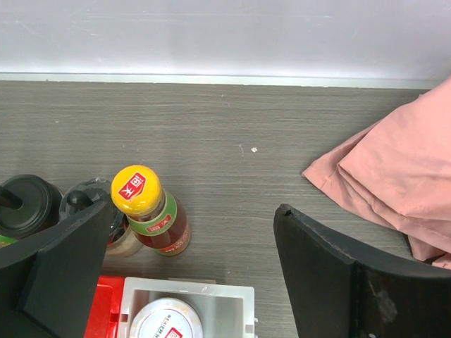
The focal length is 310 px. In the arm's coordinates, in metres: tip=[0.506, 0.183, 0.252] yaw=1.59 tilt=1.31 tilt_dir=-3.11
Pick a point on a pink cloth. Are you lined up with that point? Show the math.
Pink cloth: pixel (409, 174)
Going straight down, the gripper lands at: (201, 269)
Offset right in the image ≈ 0.230 m
Offset up in the image ≈ 0.090 m
Image right, in the arm's axes = (cos(yaw), sin(yaw)) = (cos(1.59), sin(1.59)) = (-0.019, 1.000)
Image up, in the arm's axes = (-sin(yaw), cos(yaw)) = (-1.000, -0.019)
Move = offset right × image right + offset up × image up = 0.230 × (-0.019, 1.000) + 0.090 × (-1.000, -0.019) = (-0.094, 0.228) m
Target = tip + move = (0.506, 0.183) + (-0.094, 0.228) = (0.412, 0.411) m
Length of the move = √((-0.094)² + 0.228²) = 0.247 m
Lined up (within 0.02 m)? 0.247 ≥ 0.02, so no
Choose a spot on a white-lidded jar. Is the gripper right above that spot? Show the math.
White-lidded jar: pixel (167, 320)
Going straight down, the gripper lands at: (201, 269)
Offset right in the image ≈ -0.026 m
Offset up in the image ≈ -0.052 m
Image right, in the arm's axes = (cos(yaw), sin(yaw)) = (cos(1.59), sin(1.59)) = (-0.019, 1.000)
Image up, in the arm's axes = (-sin(yaw), cos(yaw)) = (-1.000, -0.019)
Move = offset right × image right + offset up × image up = -0.026 × (-0.019, 1.000) + (-0.052) × (-1.000, -0.019) = (0.052, -0.025) m
Target = tip + move = (0.506, 0.183) + (0.052, -0.025) = (0.558, 0.158) m
Length of the move = √(0.052² + (-0.025)²) = 0.058 m
Lined up (within 0.02 m)? 0.058 ≥ 0.02, so no
